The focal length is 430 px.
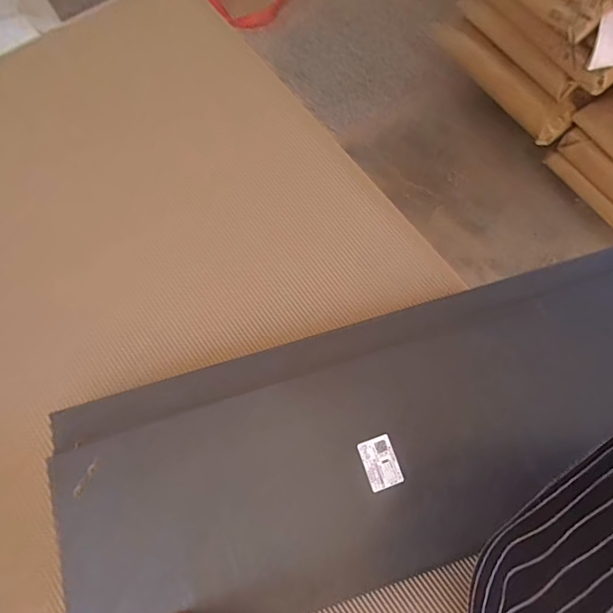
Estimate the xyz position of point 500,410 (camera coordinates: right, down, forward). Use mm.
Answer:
(256, 137, 524)

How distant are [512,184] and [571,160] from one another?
23.0cm

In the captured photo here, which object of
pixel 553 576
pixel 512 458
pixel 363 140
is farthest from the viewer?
pixel 363 140

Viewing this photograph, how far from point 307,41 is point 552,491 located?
1.92m

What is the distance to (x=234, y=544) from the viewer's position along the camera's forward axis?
0.51 m

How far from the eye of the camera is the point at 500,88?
4.550 feet

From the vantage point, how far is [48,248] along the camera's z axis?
0.89 m

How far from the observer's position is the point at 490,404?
530 millimetres

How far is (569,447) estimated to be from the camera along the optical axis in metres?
0.48

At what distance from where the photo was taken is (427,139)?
5.402ft

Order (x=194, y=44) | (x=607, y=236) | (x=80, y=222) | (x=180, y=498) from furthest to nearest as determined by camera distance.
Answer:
(x=607, y=236), (x=80, y=222), (x=194, y=44), (x=180, y=498)

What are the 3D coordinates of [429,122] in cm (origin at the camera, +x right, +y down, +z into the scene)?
(48.7, -69.0, 165.5)

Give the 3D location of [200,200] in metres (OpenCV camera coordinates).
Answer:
(-0.192, -0.198, 0.895)

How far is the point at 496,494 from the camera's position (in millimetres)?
460

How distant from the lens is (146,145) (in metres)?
0.85

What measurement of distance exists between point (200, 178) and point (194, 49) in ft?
0.68

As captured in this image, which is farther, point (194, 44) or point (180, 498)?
point (194, 44)

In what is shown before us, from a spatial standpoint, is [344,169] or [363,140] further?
[363,140]

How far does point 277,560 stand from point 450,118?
1.62 metres

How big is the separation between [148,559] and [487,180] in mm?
1549

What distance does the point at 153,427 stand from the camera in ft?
1.86

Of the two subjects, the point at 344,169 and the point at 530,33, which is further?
the point at 530,33

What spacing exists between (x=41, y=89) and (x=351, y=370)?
0.68m
